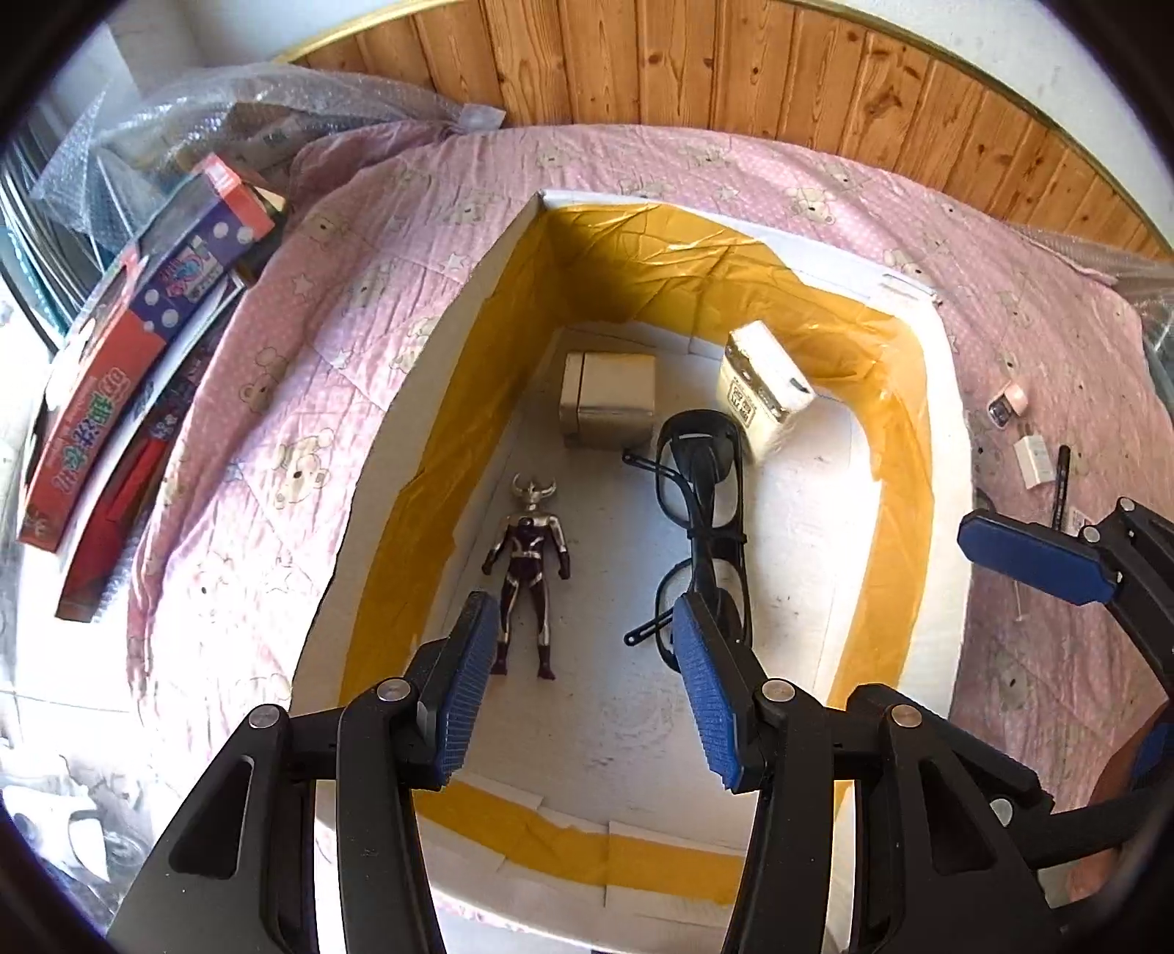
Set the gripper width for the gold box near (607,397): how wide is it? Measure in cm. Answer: About 5.2 cm.
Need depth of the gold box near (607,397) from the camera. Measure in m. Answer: About 0.240 m.
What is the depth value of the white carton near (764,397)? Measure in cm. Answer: About 21.6 cm.
